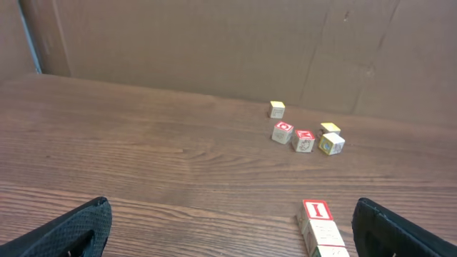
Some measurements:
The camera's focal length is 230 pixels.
Estimate the camera's range to the pale fish block at pixel (303, 138). Use inches.
Answer: 16.6 inches
gripper to the pale fish block at pixel (303, 138): go left or go right?
Answer: Right
